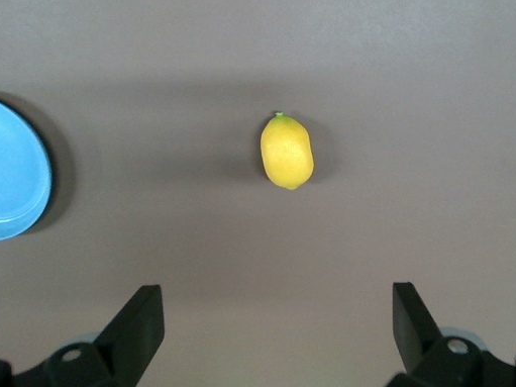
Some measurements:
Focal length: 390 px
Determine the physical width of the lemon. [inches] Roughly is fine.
2 in
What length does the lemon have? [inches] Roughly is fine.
4 in
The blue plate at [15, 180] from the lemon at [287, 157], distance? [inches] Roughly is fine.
14 in
